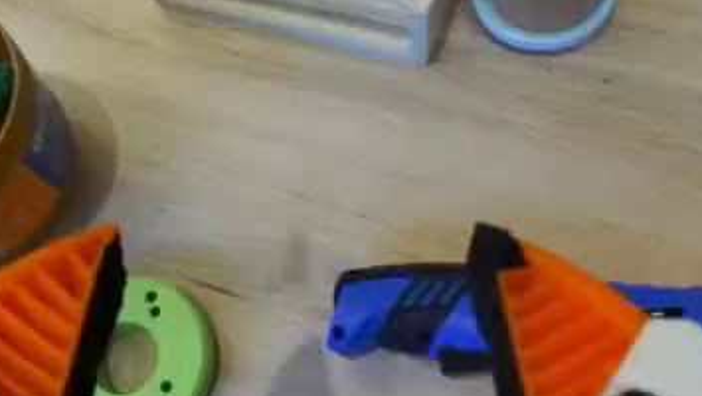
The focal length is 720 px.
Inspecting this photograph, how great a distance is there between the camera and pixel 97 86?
1.486ft

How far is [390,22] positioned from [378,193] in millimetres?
101

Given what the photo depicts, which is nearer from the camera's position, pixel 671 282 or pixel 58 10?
pixel 671 282

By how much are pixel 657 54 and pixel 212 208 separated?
266mm

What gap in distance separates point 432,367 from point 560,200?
113mm

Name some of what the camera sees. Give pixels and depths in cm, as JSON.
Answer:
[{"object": "screwdriver", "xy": [418, 315], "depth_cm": 34.4}]

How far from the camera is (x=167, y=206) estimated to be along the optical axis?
41.7 centimetres

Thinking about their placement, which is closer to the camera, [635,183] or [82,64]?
[635,183]

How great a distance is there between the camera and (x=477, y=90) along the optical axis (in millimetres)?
429

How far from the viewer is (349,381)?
372 mm

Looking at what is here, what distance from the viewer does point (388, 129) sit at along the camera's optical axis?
1.392 feet

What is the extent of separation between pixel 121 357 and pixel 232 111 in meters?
0.16

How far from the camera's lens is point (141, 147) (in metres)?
0.43

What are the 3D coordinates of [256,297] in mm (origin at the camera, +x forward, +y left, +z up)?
(392, 52, -55)

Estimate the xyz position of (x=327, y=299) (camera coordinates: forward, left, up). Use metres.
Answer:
(0.388, 0.013, -0.055)

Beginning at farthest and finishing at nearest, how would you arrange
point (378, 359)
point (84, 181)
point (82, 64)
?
point (82, 64), point (84, 181), point (378, 359)

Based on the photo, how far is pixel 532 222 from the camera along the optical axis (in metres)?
0.40

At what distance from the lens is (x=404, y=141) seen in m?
0.42
